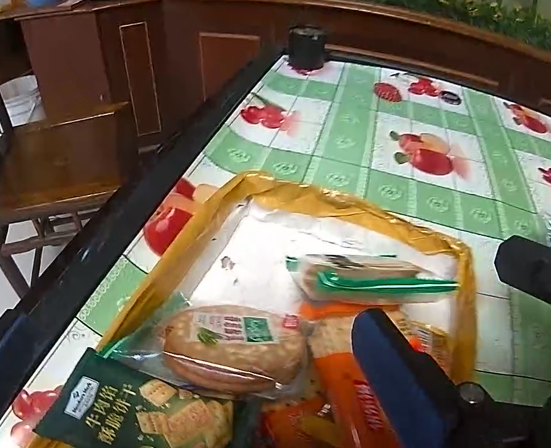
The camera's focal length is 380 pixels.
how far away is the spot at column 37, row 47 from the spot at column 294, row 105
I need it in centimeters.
132.5 cm

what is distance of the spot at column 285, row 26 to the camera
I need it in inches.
45.1 in

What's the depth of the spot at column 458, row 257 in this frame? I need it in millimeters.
251 mm

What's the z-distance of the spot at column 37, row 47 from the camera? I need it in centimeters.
118.5 cm

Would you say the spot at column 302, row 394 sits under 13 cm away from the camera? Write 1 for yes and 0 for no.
0

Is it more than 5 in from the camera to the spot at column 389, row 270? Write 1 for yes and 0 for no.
1

